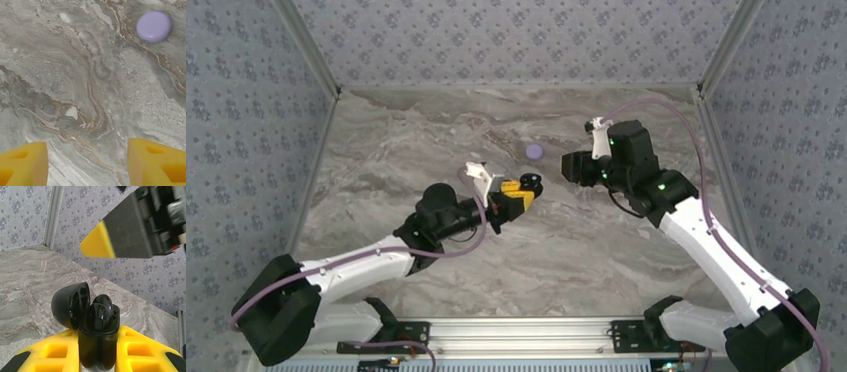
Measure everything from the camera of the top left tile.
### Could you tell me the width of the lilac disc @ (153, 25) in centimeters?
5.1

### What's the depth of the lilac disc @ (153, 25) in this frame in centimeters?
36.2

